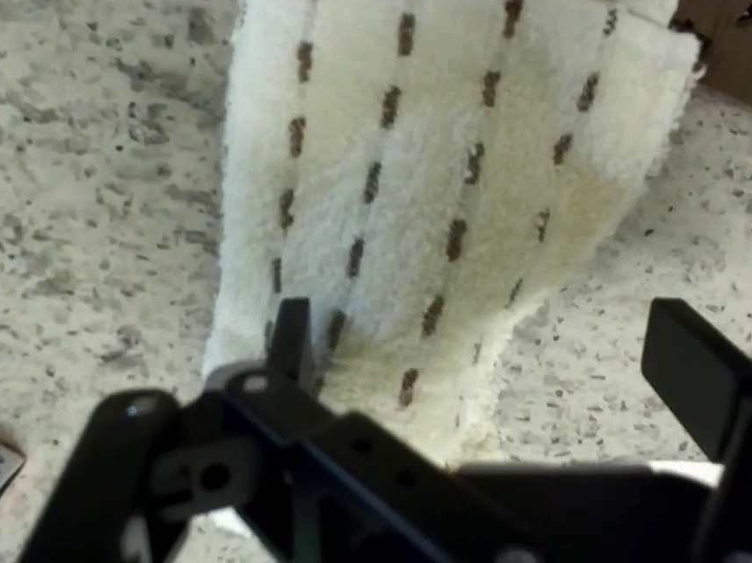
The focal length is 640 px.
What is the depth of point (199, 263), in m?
0.190
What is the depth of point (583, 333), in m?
0.202
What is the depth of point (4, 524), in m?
0.203
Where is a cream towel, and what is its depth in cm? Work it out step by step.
Pixel: (457, 93)
Edge pixels: (226, 150), (618, 222)
Size in the image = sqrt((618 - 226)^2 + (222 - 150)^2) = 399 px
Actual size ≈ 9.4 cm
Depth = focal length * actual size / size in the image = 640 * 9.4 / 399 = 15.1 cm
